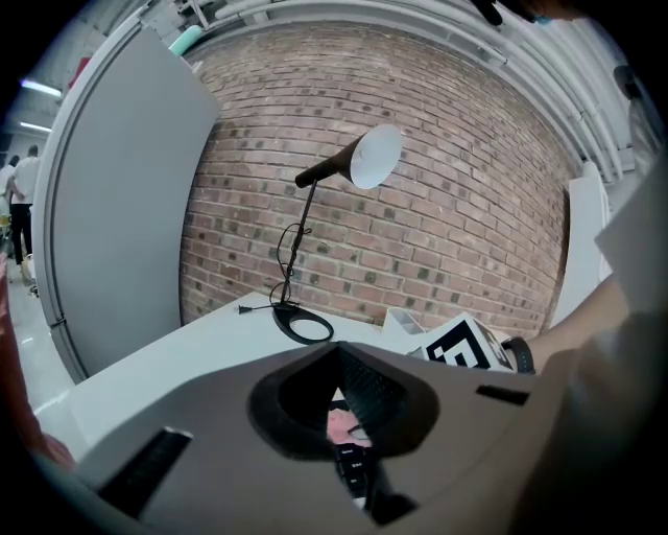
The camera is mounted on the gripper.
Input: Report the depth value at point <252, 206>. (Unit: centimetres)
Output: Its depth is about 53.6 centimetres.
Input: Where along the depth axis is point <294, 300>, counting from the camera? (Unit: centimetres)
Output: About 57.2 centimetres from the camera.
Input: Which sits further from the lens, point <308, 231> or point <371, 388>?
Output: Probably point <308, 231>.
